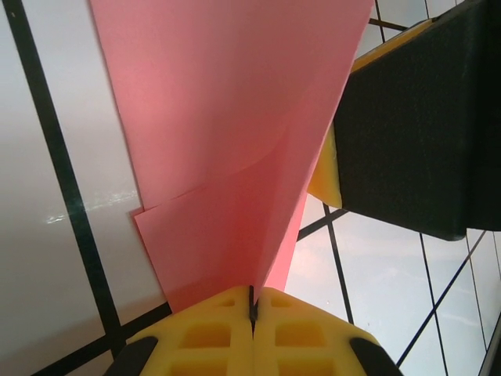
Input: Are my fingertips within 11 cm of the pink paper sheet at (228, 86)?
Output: Yes
